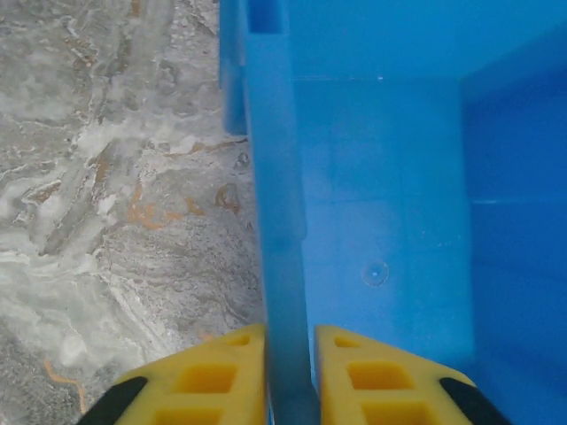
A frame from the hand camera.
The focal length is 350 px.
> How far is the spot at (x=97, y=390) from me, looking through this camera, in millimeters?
175 millimeters
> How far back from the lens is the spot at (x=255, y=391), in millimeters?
61 millimeters
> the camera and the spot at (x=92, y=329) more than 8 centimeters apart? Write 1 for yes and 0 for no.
1
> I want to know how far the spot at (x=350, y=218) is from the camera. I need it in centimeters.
19.2 centimeters
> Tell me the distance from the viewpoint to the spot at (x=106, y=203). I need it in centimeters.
17.4 centimeters
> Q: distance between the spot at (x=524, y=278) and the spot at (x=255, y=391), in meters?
0.164 meters
